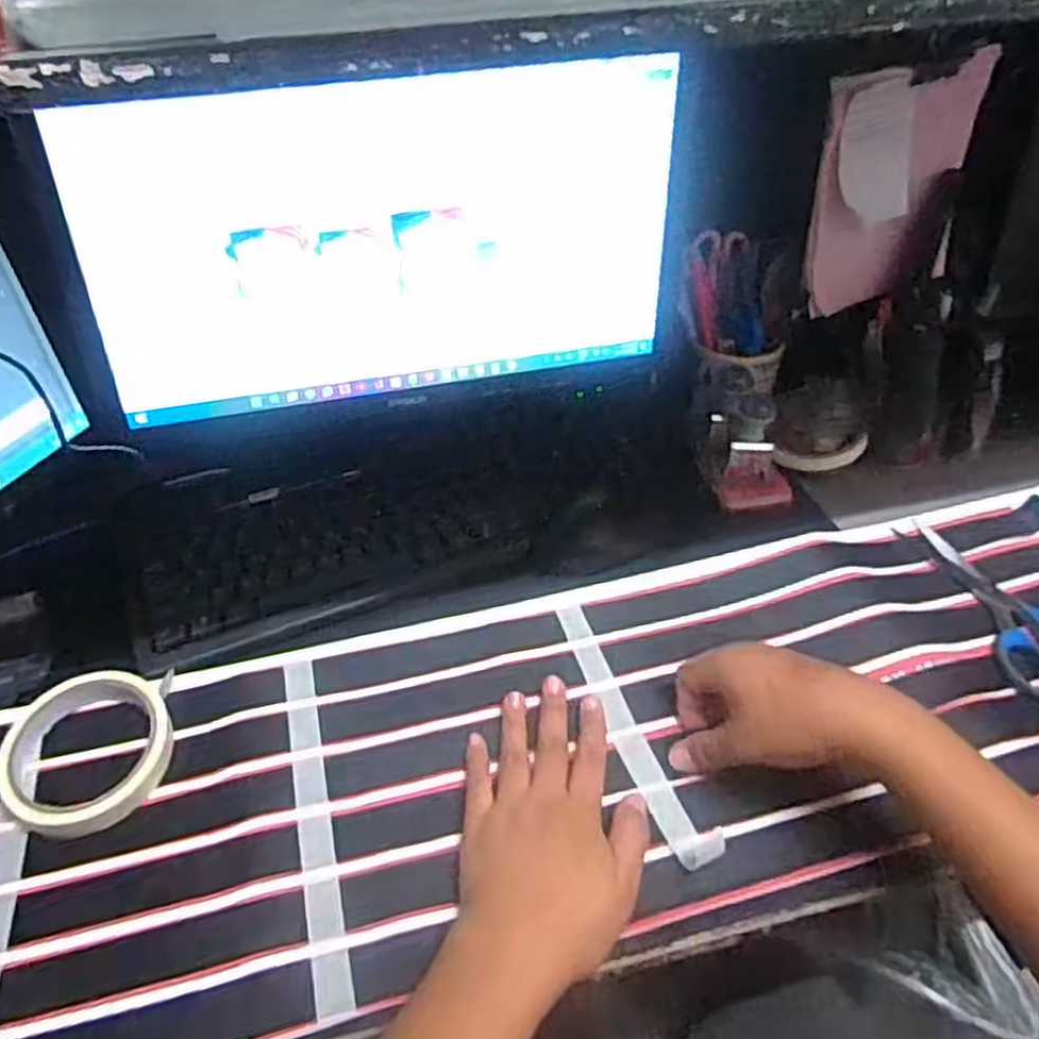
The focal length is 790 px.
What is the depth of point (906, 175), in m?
0.587
